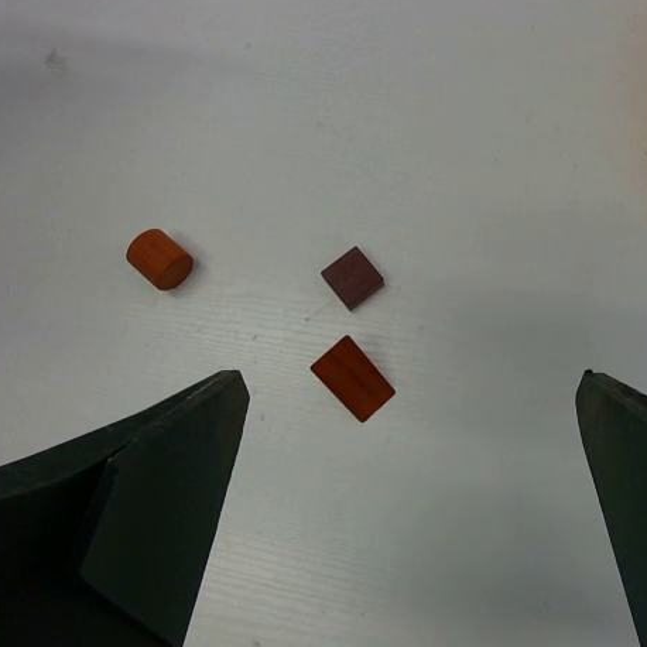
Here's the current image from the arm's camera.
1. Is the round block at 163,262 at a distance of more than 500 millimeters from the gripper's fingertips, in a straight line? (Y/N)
N
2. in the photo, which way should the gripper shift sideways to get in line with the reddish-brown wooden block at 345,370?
left
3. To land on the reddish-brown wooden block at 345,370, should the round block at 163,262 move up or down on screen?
down
